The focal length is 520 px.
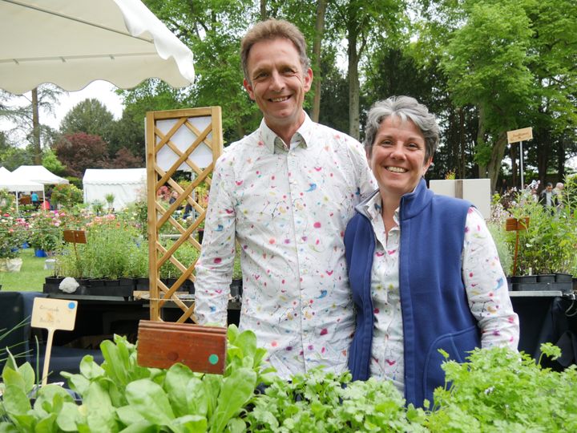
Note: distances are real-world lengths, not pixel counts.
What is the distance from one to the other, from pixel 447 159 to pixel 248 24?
11.5 metres

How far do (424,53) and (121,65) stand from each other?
57.8 feet

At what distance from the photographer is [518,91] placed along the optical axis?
44.1 ft

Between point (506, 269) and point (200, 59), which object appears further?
point (200, 59)

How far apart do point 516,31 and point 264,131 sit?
44.7 feet

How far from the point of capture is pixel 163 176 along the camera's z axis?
10.8 ft

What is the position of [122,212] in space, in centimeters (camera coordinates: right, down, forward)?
(-245, -6, 761)

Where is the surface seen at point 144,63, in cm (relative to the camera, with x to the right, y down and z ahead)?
(-82, -87, 295)

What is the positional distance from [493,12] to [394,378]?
1373cm

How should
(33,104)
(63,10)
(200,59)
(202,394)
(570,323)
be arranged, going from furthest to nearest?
(33,104), (200,59), (570,323), (63,10), (202,394)

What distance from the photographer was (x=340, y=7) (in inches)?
551

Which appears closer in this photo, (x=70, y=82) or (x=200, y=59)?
(x=70, y=82)

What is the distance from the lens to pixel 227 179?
1499mm

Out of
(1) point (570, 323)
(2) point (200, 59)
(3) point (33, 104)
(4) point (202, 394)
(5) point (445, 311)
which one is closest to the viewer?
(4) point (202, 394)

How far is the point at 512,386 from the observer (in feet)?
2.48

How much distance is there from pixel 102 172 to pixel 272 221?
17.8 m

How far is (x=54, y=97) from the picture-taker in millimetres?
17688

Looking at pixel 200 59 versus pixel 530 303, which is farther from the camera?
pixel 200 59

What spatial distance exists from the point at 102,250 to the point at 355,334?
8.95 feet

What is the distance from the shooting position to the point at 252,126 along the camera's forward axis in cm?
1334

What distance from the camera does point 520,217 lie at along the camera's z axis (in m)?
3.17

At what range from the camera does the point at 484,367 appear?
0.79 m

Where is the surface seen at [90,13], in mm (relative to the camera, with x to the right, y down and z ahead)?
(-914, -936, 2385)
